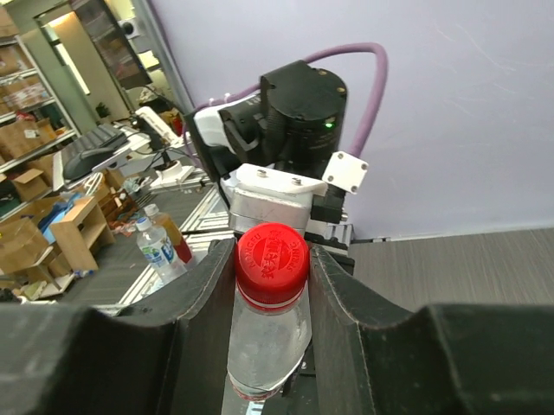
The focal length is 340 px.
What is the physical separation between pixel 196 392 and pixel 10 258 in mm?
3037

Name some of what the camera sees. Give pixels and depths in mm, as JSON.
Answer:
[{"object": "red cap", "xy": [273, 253], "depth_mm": 132}]

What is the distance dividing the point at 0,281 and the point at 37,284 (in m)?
0.243

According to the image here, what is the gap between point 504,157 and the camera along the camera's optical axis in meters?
0.671

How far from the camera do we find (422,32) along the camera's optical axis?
1.932ft

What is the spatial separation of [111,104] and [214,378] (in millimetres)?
5307

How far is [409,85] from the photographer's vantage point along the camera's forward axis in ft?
2.109

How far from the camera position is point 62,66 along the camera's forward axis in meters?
4.160

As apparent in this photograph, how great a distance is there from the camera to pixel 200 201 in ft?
4.223

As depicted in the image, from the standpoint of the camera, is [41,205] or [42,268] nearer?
[42,268]

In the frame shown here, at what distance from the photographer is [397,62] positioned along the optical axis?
2.055 feet

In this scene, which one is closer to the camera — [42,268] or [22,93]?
[42,268]

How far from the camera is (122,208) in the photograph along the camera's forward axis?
3427 millimetres

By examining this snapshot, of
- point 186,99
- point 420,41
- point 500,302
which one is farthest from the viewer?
point 186,99

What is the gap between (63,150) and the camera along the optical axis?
2.684 ft

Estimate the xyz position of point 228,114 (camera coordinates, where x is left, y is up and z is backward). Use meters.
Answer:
(0.048, 0.090, -0.327)

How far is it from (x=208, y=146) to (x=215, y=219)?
0.594m

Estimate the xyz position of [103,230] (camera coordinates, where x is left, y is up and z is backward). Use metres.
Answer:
(1.535, -0.204, -2.959)
